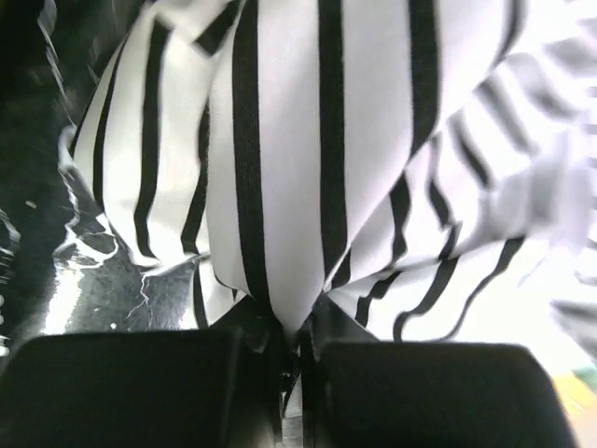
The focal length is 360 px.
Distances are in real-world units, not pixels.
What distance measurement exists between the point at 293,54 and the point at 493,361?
0.093 m

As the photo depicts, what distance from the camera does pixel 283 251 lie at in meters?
0.100

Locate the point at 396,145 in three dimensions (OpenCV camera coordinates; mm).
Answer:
(29, -25, 110)

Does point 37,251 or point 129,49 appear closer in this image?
point 129,49

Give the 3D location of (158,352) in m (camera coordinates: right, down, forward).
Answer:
(-0.015, 0.013, 0.038)

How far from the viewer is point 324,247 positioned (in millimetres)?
101

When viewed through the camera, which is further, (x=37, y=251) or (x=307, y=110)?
(x=37, y=251)

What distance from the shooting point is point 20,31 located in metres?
0.143

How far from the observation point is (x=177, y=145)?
0.131 meters

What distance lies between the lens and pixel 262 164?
0.335 ft

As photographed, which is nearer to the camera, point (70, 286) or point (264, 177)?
point (264, 177)

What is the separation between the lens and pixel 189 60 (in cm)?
12.5

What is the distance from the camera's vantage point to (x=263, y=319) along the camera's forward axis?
0.092 meters

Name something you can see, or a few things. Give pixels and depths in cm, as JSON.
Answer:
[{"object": "striped garment", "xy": [281, 139], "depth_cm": 10.3}]

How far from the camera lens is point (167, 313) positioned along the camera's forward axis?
221 mm

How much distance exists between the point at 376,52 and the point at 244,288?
0.259 feet

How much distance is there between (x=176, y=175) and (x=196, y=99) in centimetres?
2.8
